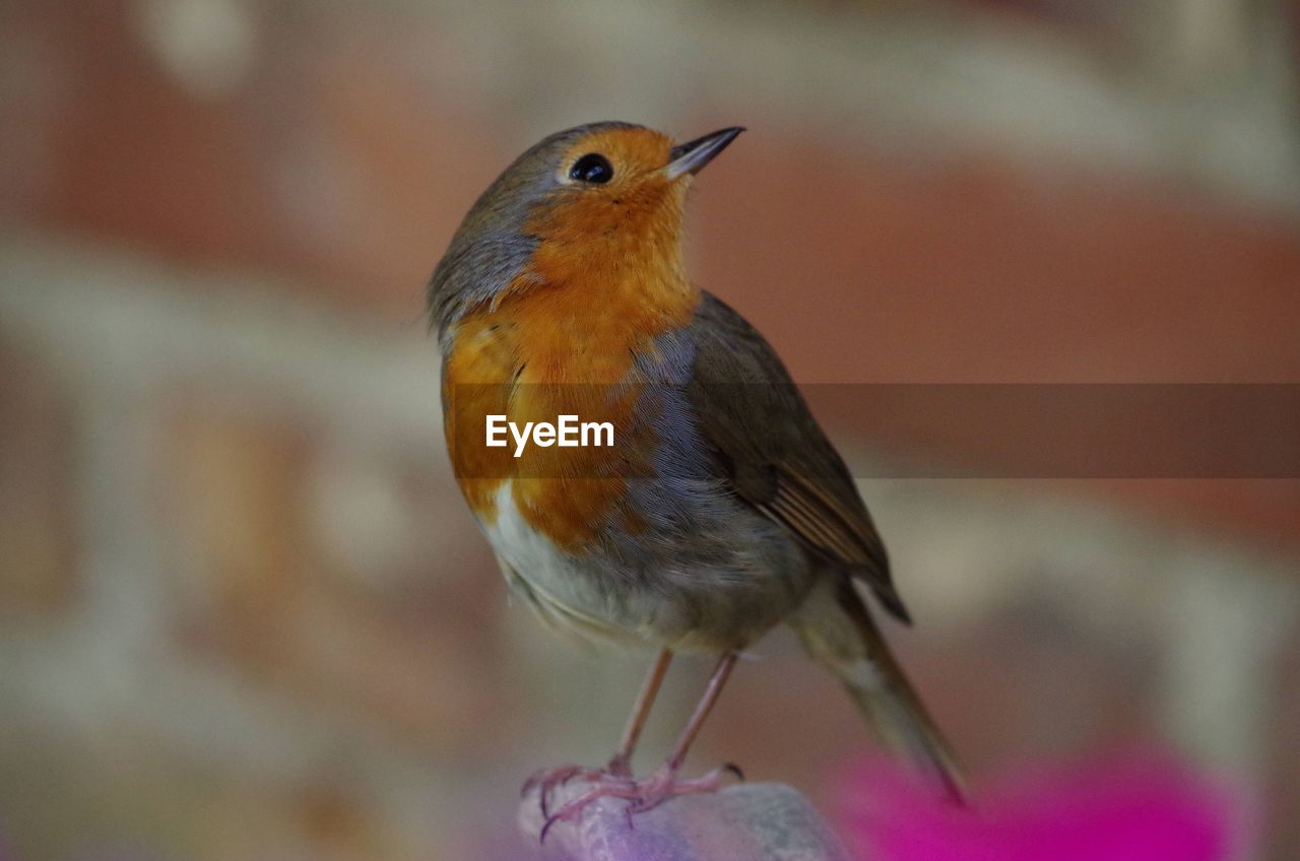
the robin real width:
5.6 centimeters.
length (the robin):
12.7 centimeters.
